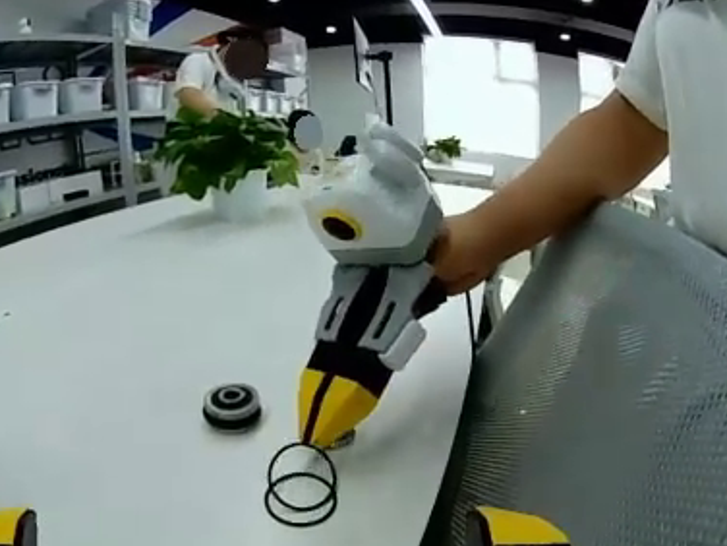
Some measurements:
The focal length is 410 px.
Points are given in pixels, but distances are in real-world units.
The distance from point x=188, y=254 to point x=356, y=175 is 56.5 centimetres.
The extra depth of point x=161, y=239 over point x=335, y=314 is 54.8 centimetres.
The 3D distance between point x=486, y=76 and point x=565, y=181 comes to 543.1 centimetres.
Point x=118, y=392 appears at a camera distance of 30.2 centimetres.
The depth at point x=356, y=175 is 24.6 centimetres.
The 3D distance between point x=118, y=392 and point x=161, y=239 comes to 61.2 centimetres.
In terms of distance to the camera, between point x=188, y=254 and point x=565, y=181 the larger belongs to point x=188, y=254.
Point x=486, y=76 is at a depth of 488.2 centimetres.
